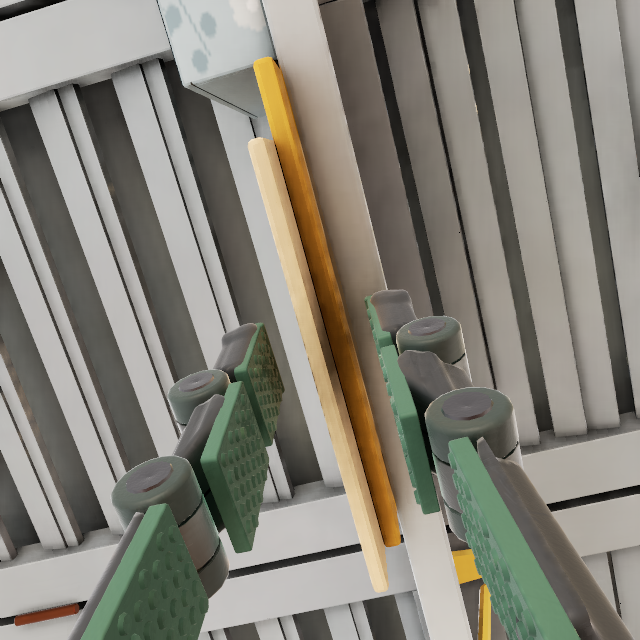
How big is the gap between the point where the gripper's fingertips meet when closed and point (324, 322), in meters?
0.022

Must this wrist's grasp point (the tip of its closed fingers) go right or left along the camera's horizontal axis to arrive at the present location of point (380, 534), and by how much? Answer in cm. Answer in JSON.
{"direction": "right", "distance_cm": 1.9}

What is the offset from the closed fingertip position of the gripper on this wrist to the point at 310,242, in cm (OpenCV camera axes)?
(-0.4, -3.8, 1.1)

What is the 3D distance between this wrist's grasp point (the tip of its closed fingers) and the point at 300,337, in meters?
0.244

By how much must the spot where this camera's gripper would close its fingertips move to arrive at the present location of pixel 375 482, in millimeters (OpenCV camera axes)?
(17, 38, 30)

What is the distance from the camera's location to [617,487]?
422 millimetres

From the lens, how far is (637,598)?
0.456 metres

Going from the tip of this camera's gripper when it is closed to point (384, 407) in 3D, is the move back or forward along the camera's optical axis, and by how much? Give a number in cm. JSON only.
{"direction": "forward", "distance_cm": 4.3}

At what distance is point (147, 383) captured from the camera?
1.397ft

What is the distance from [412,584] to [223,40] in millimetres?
395

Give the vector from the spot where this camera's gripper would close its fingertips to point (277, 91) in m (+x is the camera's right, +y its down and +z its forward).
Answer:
(-0.013, -0.079, 0.000)

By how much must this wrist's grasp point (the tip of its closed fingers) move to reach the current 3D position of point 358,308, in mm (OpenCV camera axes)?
(12, -19, 34)

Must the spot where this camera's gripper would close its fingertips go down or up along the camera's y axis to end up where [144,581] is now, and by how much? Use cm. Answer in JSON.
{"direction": "down", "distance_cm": 2.5}

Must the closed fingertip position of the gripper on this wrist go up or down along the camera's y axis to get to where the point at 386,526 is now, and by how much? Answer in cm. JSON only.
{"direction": "down", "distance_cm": 5.4}

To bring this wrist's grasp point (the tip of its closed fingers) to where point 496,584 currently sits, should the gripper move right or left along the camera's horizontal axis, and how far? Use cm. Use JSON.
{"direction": "right", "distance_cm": 2.5}

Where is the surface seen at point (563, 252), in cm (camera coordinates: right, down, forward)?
(15.8, -4.4, 39.5)

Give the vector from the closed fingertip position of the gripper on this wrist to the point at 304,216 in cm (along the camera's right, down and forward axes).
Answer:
(-0.5, -4.5, 0.9)

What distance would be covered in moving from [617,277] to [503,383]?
10.1 cm

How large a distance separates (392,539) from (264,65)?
15.4cm

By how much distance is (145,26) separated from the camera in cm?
35.7
